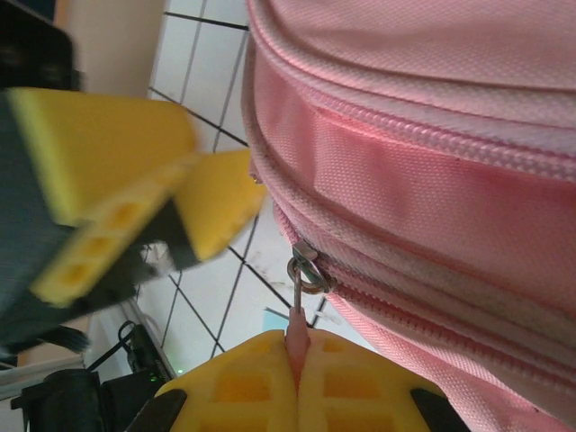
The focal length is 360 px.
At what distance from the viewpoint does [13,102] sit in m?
0.080

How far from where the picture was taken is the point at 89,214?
3.13 inches

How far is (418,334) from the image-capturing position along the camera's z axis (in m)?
0.097

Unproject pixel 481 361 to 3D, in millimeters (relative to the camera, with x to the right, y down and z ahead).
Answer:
(49, 36, 90)

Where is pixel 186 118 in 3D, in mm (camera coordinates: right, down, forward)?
(-27, -27, 96)

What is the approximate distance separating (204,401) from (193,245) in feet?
0.421

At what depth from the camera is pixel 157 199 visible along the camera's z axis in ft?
0.327

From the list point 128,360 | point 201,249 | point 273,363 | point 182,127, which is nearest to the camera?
point 273,363

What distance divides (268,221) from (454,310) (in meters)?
0.232

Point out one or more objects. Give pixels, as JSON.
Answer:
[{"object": "metal slider", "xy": [306, 267]}]

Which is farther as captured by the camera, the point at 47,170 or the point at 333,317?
the point at 333,317

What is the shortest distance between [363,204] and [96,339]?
29.12 inches

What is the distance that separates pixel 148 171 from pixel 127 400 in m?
0.422

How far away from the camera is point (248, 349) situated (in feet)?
0.259

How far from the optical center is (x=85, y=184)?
80 millimetres

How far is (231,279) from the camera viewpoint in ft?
1.162

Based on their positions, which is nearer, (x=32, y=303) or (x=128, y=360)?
(x=32, y=303)

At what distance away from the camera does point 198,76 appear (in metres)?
0.408
